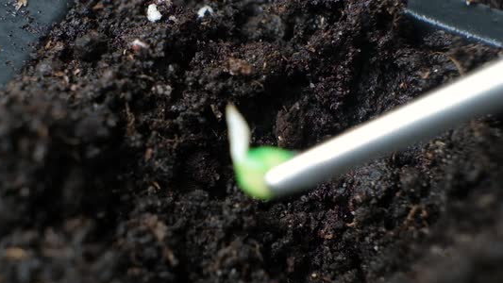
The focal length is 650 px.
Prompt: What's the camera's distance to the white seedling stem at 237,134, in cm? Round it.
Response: 7 cm

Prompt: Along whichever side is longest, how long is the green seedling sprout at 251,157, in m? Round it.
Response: 0.01 m

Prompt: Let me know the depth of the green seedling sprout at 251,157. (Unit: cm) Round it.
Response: 7 cm

